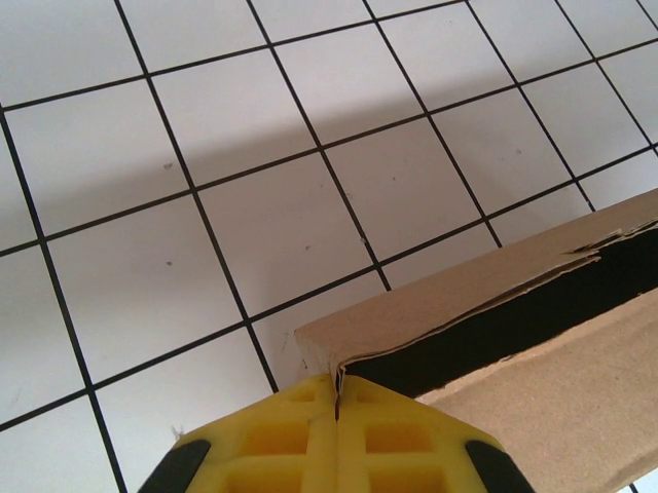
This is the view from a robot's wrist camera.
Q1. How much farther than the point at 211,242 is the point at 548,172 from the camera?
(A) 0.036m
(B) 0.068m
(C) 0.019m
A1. B

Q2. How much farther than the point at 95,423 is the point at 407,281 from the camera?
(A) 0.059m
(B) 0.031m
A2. A

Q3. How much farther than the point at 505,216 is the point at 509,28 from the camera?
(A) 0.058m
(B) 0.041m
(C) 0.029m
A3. A

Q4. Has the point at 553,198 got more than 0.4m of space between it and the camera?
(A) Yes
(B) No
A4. B

